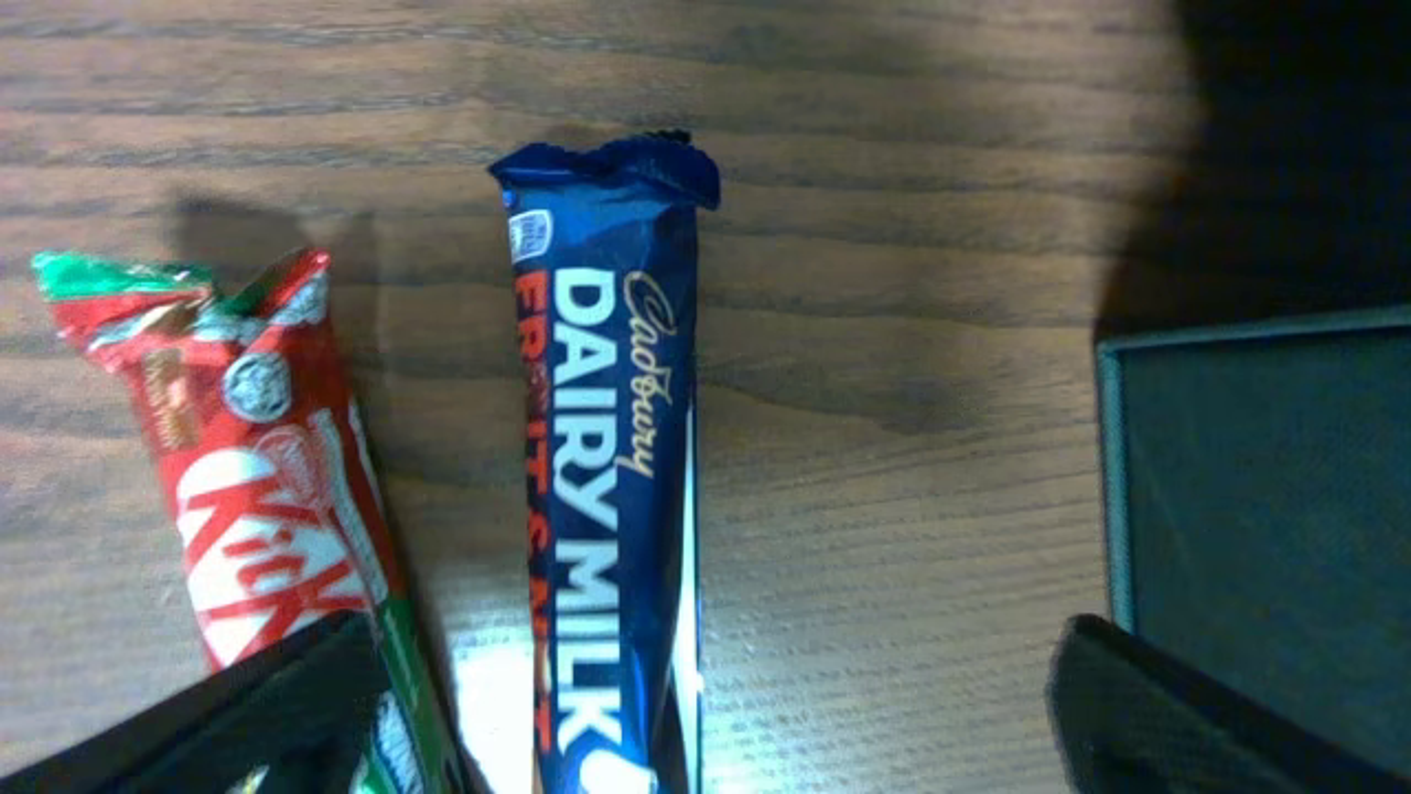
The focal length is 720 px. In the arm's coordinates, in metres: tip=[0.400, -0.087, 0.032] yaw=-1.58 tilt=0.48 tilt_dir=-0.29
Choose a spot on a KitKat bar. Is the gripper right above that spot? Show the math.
KitKat bar: at (223, 360)
Where the gripper would land: (682, 599)
Error right in the image ≈ -0.066 m
Error up in the image ≈ 0.037 m
Image right, in the arm's axes = (cos(yaw), sin(yaw)) = (cos(-1.58), sin(-1.58)) = (-0.009, -1.000)
Image up, in the arm's axes = (-sin(yaw), cos(yaw)) = (1.000, -0.009)
Move = error right * image right + error up * image up = -0.066 * (-0.009, -1.000) + 0.037 * (1.000, -0.009) = (0.038, 0.066) m
New position = tip + move = (0.400, -0.087) + (0.038, 0.066) = (0.438, -0.021) m
Length of the move = sqrt(0.038^2 + 0.066^2) = 0.076 m
Lined up (within 0.02 m)? 0.076 >= 0.02, so no
